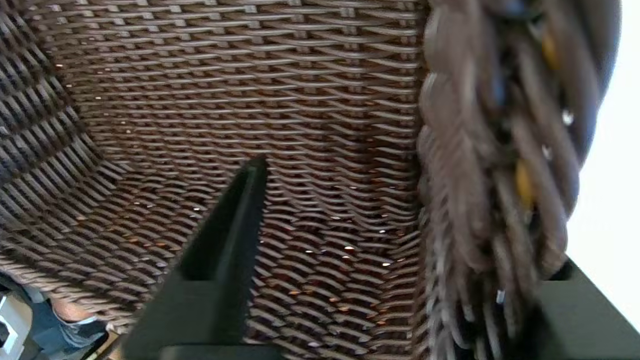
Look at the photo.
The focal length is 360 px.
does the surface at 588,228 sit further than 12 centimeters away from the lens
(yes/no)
Yes.

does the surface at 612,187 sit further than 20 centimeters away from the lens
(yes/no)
Yes.

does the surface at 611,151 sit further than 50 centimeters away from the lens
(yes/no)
No.

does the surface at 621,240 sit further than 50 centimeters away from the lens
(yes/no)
No.

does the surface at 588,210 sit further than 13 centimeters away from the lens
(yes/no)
Yes.

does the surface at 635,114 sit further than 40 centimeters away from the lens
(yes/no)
No.

